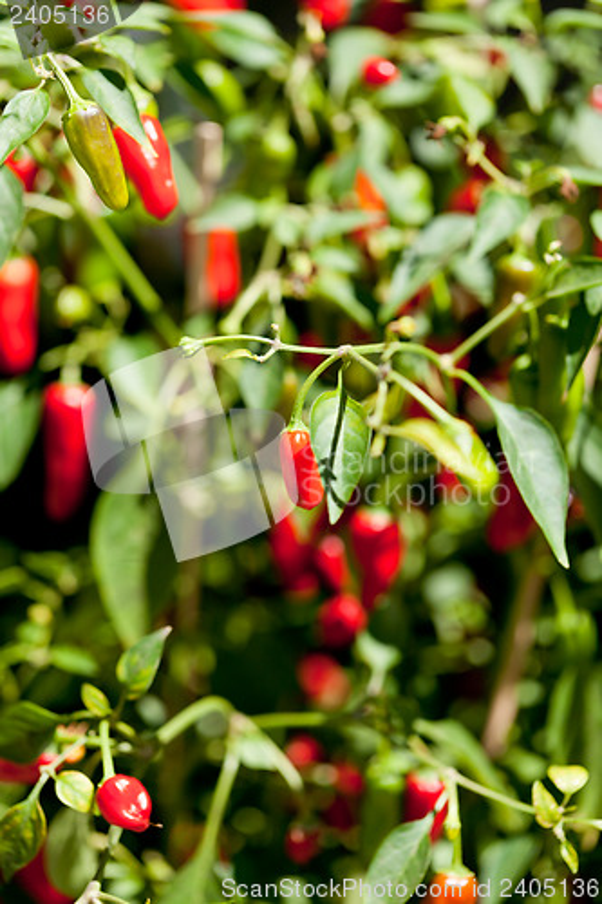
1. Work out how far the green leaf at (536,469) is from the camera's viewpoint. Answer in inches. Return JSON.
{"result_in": 14.8}
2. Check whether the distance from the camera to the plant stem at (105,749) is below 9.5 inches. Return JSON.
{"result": false}
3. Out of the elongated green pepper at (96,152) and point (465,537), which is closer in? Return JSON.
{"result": "elongated green pepper at (96,152)"}
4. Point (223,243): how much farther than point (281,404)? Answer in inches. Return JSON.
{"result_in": 2.6}
